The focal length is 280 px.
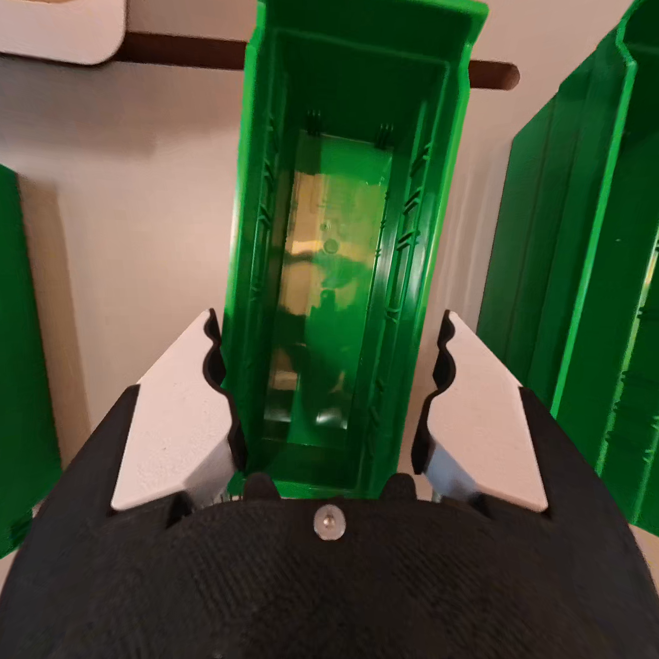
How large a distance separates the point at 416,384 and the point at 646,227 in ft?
0.65

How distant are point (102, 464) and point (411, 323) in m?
0.13

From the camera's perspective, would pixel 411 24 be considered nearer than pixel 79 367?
Yes

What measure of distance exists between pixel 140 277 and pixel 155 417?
0.21 m

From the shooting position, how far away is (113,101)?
8.44 inches

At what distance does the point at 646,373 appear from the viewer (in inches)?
7.37

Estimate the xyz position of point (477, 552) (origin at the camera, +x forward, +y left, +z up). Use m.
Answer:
(0.046, -0.025, -0.037)

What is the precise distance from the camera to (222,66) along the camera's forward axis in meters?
0.21

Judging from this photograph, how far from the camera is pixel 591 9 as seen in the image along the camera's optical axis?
0.709 ft

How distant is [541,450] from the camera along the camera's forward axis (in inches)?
2.60

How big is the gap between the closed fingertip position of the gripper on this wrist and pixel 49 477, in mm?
293

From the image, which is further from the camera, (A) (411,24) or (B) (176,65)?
(B) (176,65)

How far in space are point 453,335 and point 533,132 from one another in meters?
0.20

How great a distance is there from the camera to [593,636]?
0.04m

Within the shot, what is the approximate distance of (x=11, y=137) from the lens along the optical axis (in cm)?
21.5

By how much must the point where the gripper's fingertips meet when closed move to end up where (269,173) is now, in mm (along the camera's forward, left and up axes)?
(4, 34, 74)

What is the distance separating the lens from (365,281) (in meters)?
0.23

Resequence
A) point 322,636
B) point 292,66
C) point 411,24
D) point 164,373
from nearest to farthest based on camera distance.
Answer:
point 322,636 < point 164,373 < point 411,24 < point 292,66

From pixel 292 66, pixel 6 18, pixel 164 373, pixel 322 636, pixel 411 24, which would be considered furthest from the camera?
pixel 6 18

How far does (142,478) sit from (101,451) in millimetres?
15

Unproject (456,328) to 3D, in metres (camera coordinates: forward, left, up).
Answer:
(0.110, -0.051, 0.000)

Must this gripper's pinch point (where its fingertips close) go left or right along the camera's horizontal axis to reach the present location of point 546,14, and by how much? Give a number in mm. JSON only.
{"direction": "right", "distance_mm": 169}

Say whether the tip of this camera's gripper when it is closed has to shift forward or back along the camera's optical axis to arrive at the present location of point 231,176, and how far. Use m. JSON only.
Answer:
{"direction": "forward", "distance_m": 0.072}

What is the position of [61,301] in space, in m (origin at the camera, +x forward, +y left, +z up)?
(0.232, 0.225, 0.024)

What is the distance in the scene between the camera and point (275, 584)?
4.3cm

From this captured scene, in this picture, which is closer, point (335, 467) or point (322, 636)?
point (322, 636)

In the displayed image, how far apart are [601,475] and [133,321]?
39.2 cm
